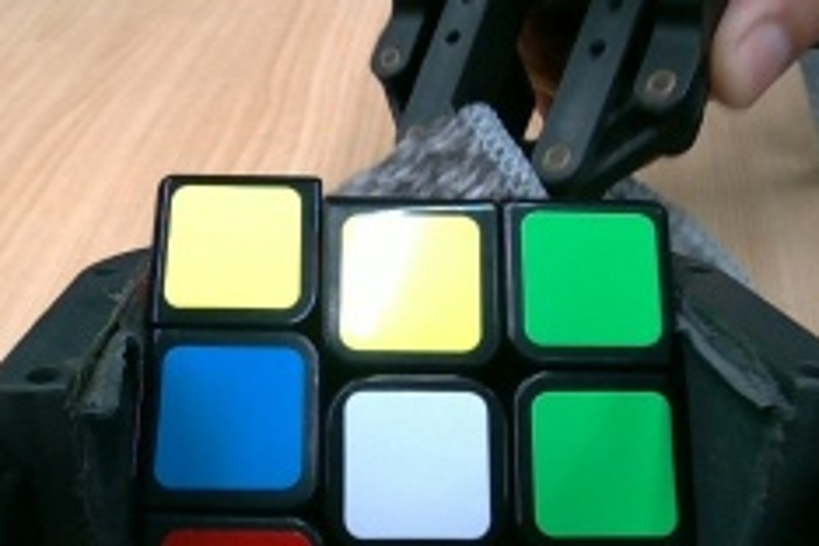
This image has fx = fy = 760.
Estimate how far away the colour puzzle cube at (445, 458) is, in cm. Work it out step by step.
Actual size ≈ 6.0 cm
Edge pixels: (141, 458), (684, 458)
Apparent size = 684 - 141 = 543 px
Distance from the camera = focal length · actual size / apparent size = 760 · 6.0 / 543 = 8.4 cm
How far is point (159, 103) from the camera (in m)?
0.40
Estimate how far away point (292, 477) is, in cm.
8.3
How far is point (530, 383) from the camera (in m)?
0.09
